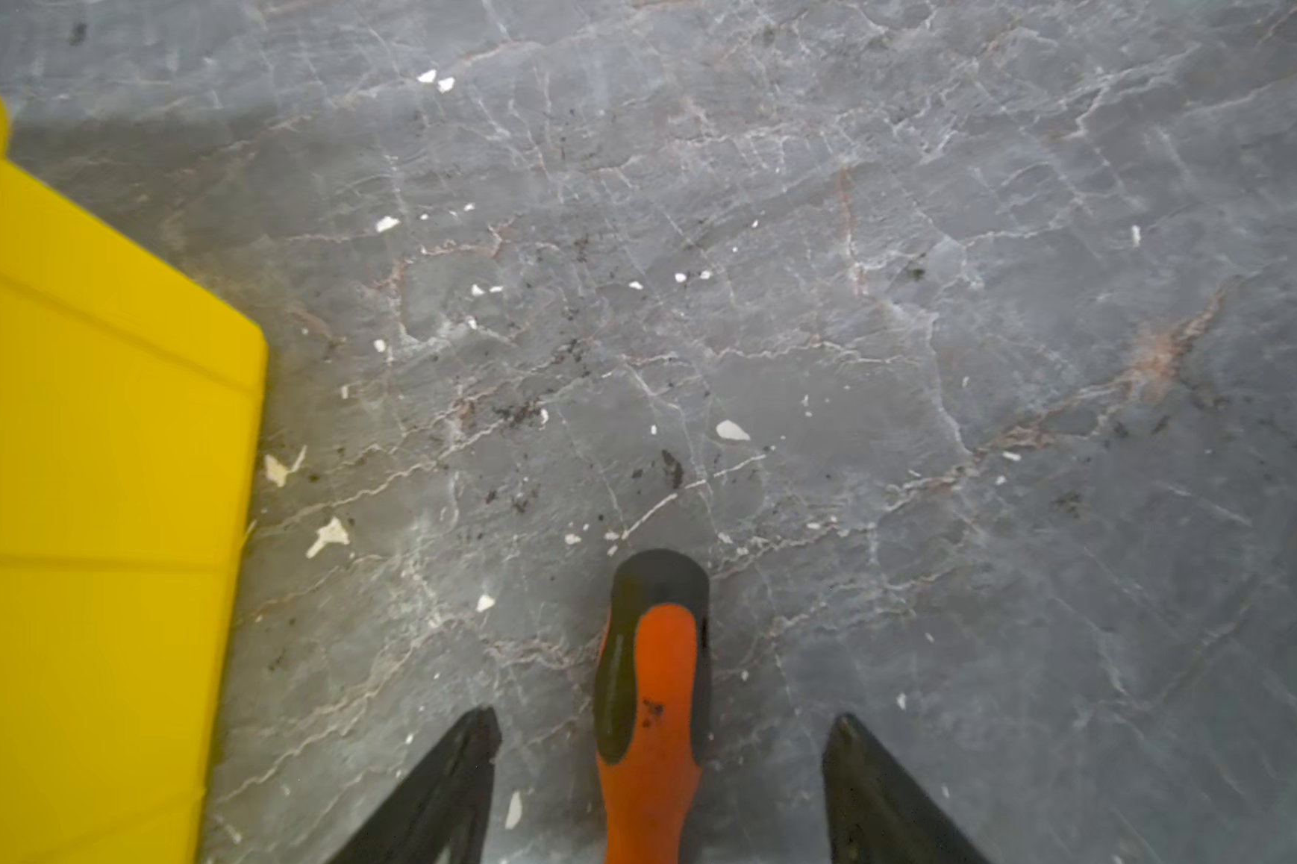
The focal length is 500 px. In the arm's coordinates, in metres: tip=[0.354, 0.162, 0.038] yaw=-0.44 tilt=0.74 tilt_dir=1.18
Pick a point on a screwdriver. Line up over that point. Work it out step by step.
Screwdriver: at (651, 774)
Going straight down, the gripper lands at: (659, 721)
Error right in the image ≈ -0.002 m
Error up in the image ≈ -0.010 m
Image right, in the arm's axes = (cos(yaw), sin(yaw)) = (cos(-0.44), sin(-0.44)) = (0.905, -0.426)
Image up, in the arm's axes = (-sin(yaw), cos(yaw)) = (0.426, 0.905)
Move = error right * image right + error up * image up = -0.002 * (0.905, -0.426) + (-0.010) * (0.426, 0.905) = (-0.006, -0.008) m
New position = tip + move = (0.354, 0.162) + (-0.006, -0.008) = (0.348, 0.154) m
Length of the move = sqrt((-0.006)^2 + (-0.008)^2) = 0.010 m
Lined up before moving (within 0.02 m)? 0.010 < 0.02, so yes
